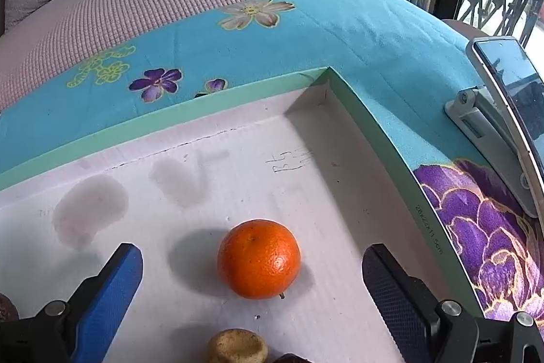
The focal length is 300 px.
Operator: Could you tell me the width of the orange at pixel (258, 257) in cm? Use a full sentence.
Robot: Width-wise, the orange at pixel (258, 257) comes in at 3.5 cm.
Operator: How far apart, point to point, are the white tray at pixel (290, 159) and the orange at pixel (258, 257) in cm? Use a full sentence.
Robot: Between the white tray at pixel (290, 159) and the orange at pixel (258, 257), the distance is 7.6 cm.
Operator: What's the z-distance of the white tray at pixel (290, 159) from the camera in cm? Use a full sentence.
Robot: Relative to the camera, the white tray at pixel (290, 159) sits at a depth of 17.5 cm.
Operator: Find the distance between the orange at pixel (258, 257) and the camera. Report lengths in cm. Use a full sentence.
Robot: From where the picture was taken, the orange at pixel (258, 257) is about 11.5 cm away.
